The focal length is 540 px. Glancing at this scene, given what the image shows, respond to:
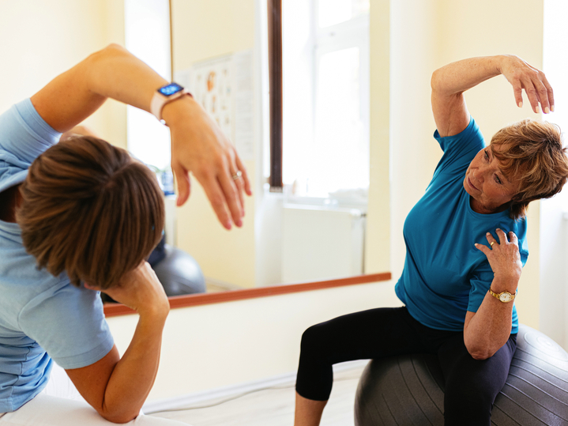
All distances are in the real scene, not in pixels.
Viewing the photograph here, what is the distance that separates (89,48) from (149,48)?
0.92ft

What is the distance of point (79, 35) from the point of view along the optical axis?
7.12 feet

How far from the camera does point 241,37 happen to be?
2679 mm

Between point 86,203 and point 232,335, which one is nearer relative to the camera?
point 86,203

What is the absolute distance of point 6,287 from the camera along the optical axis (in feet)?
2.84

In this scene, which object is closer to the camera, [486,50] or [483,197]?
[483,197]

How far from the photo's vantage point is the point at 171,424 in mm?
1067

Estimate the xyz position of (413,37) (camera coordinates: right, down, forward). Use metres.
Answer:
(0.71, -0.97, 2.97)

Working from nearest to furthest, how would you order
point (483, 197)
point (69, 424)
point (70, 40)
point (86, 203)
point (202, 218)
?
point (86, 203) < point (69, 424) < point (483, 197) < point (70, 40) < point (202, 218)

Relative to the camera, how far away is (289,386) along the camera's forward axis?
8.63 feet

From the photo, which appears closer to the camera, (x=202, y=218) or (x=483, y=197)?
(x=483, y=197)

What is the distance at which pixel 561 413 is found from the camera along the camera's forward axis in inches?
56.1

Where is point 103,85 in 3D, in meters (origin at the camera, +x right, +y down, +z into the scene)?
(-0.31, -0.22, 0.92)

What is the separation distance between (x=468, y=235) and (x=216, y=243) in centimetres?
140

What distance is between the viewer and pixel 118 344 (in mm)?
2221

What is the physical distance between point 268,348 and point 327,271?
1.82 feet

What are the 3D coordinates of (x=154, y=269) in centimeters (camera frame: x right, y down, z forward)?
(-57, 25, 234)

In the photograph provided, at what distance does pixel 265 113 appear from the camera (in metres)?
2.78

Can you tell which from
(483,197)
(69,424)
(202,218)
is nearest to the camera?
(69,424)

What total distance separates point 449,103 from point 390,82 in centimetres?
129

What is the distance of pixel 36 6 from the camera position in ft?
6.93

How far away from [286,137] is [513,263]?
171 cm

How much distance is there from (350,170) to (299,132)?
0.41 metres
